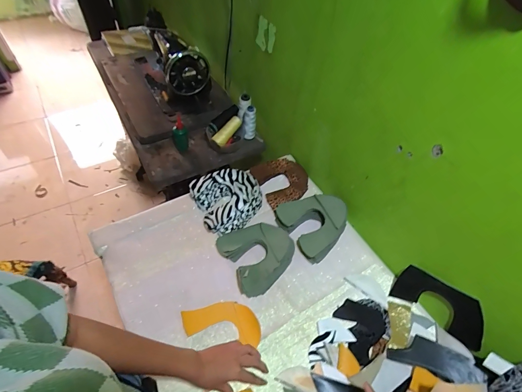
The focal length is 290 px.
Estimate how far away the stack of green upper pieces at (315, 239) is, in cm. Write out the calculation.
Endpoints: (280, 204), (324, 257)
Real size ≈ 18.7 cm
Size in pixels = sqrt((324 - 280)^2 + (257 - 204)^2) = 69 px
Distance = focal length * real size / size in pixels = 290 * 18.7 / 69 = 78.6 cm
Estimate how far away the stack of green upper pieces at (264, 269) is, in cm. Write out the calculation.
Endpoints: (236, 272), (293, 240)
Real size ≈ 16.2 cm
Size in pixels = sqrt((293 - 236)^2 + (272 - 240)^2) = 65 px
Distance = focal length * real size / size in pixels = 290 * 16.2 / 65 = 72.3 cm
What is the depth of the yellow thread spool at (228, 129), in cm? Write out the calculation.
Endpoints: (240, 118), (216, 143)
Real size ≈ 11.2 cm
Size in pixels = sqrt((240 - 216)^2 + (143 - 118)^2) = 35 px
Distance = focal length * real size / size in pixels = 290 * 11.2 / 35 = 92.8 cm
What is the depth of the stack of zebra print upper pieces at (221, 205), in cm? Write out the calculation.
Endpoints: (199, 209), (259, 185)
Real size ≈ 17.8 cm
Size in pixels = sqrt((259 - 199)^2 + (209 - 185)^2) = 65 px
Distance = focal length * real size / size in pixels = 290 * 17.8 / 65 = 79.4 cm
